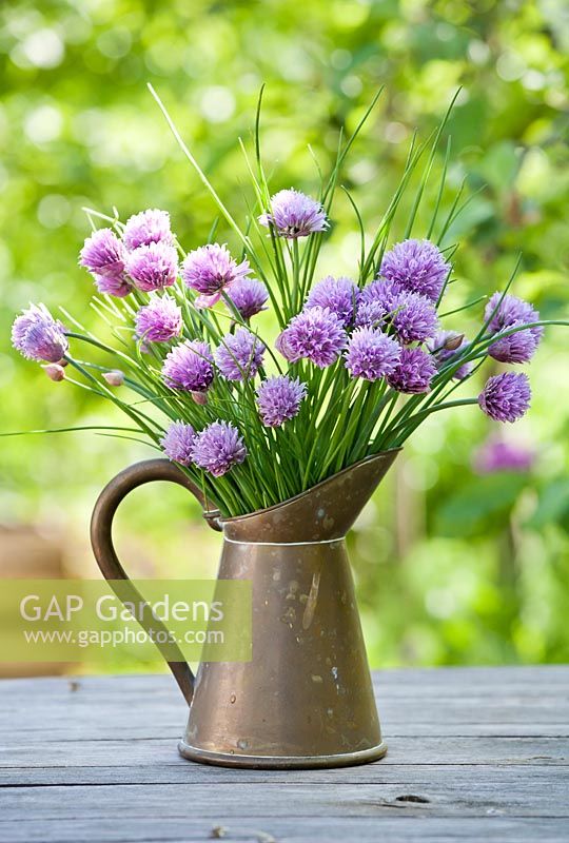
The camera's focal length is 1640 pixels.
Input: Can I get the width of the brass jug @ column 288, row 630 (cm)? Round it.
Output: Best guess: 13 cm.
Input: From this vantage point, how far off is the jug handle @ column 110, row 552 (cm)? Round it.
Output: The camera is 88 cm from the jug handle @ column 110, row 552.
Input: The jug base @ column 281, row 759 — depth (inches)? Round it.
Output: Close to 33 in.
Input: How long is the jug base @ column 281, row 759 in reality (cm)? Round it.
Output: Around 10 cm long.
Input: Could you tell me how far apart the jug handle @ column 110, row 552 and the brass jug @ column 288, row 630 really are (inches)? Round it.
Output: Approximately 4 in.
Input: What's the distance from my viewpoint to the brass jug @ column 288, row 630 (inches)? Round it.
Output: About 33 in from the camera.
